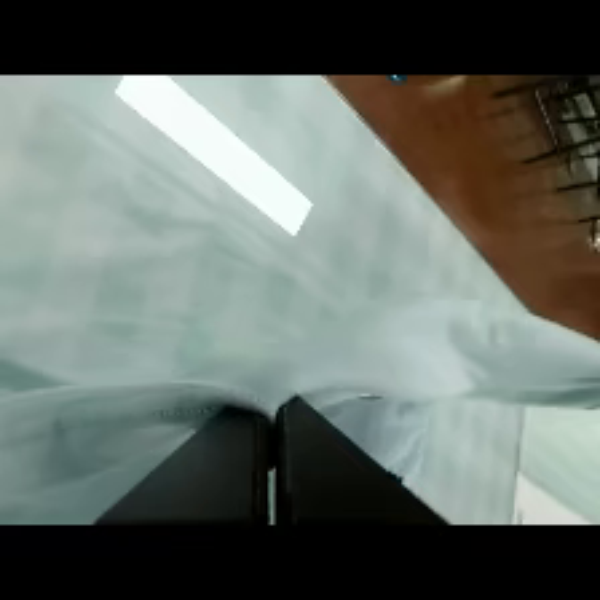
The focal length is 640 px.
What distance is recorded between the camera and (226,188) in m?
0.528

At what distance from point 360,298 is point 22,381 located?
37.8 centimetres

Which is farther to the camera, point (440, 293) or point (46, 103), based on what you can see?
point (440, 293)

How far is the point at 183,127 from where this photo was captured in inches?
19.54

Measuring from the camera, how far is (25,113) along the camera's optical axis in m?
0.397

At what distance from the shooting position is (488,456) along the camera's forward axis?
910 mm

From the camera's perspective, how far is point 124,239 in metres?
0.447

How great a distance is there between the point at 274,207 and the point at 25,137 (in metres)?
0.234

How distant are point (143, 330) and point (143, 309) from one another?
0.015m

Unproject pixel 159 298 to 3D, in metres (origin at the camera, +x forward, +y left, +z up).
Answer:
(0.466, 0.087, 0.008)

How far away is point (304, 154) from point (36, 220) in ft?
0.959

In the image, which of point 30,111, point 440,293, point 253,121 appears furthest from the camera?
point 440,293

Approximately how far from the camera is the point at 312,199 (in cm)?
61.7

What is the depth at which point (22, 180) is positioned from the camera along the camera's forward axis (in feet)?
1.287

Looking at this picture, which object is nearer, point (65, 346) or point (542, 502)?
point (65, 346)

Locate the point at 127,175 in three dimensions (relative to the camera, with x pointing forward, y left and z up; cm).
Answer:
(45.3, 10.7, 9.5)

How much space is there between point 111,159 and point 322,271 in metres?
0.248

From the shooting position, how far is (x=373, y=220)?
70.2 centimetres

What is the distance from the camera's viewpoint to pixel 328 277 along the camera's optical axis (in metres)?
0.629

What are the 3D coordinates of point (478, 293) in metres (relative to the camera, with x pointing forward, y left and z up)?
(0.907, -0.280, 0.024)

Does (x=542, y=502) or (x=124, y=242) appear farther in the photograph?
(x=542, y=502)

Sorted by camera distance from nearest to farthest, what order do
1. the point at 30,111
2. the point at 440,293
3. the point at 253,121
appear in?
1. the point at 30,111
2. the point at 253,121
3. the point at 440,293

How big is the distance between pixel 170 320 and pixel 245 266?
0.309 ft
